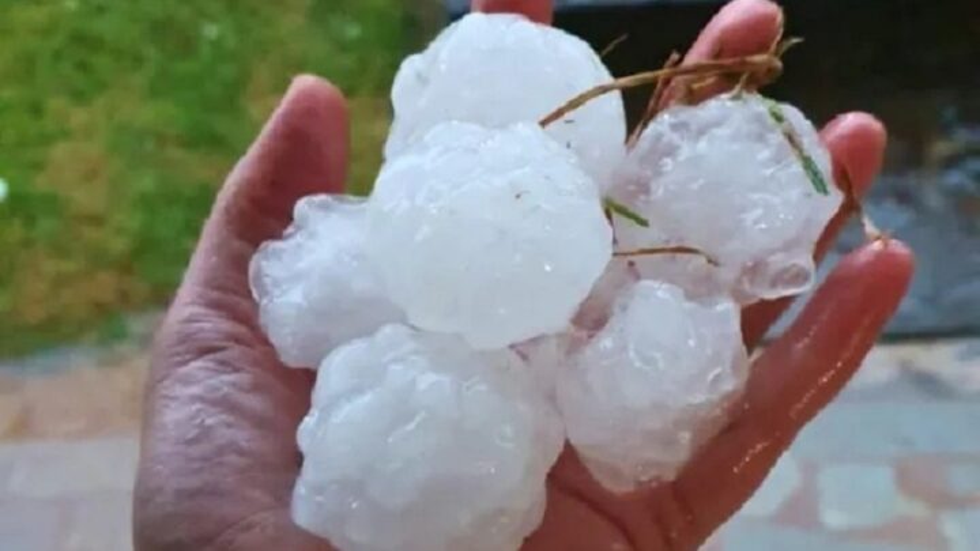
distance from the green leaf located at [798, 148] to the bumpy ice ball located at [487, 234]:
2.8 inches
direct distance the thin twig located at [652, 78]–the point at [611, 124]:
0.6 inches
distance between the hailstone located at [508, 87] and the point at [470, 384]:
2.7 inches
